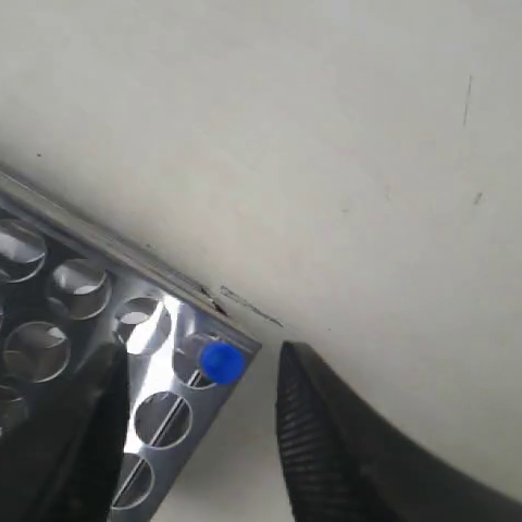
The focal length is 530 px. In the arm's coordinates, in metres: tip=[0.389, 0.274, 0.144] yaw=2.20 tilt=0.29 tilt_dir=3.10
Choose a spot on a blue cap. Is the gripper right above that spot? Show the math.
Blue cap: at (221, 358)
Going straight down, the gripper lands at: (165, 300)
Error right in the image ~ 0.015 m
Error up in the image ~ -0.011 m
Image right, in the arm's axes = (cos(yaw), sin(yaw)) = (cos(2.20), sin(2.20)) = (-0.589, 0.808)
Image up, in the arm's axes = (-sin(yaw), cos(yaw)) = (-0.808, -0.589)
Move = error right * image right + error up * image up = 0.015 * (-0.589, 0.808) + (-0.011) * (-0.808, -0.589) = (0.000, 0.019) m
New position = tip + move = (0.389, 0.274) + (0.000, 0.019) = (0.389, 0.293) m
Length of the move = sqrt(0.000**2 + 0.019**2) = 0.019 m
Lined up (within 0.02 m)? 0.019 < 0.02, so yes
